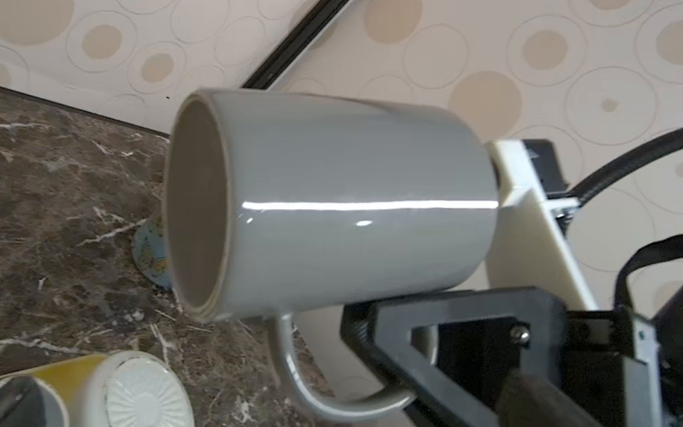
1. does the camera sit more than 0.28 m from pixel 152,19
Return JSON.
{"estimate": true}
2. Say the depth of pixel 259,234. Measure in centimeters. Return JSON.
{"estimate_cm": 13.8}
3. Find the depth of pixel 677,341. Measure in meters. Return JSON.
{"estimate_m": 0.252}
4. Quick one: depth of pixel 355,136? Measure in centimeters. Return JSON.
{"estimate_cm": 15.9}
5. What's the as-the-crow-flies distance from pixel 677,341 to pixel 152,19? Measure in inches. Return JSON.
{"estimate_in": 26.0}
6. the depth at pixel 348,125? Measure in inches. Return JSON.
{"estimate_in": 6.3}
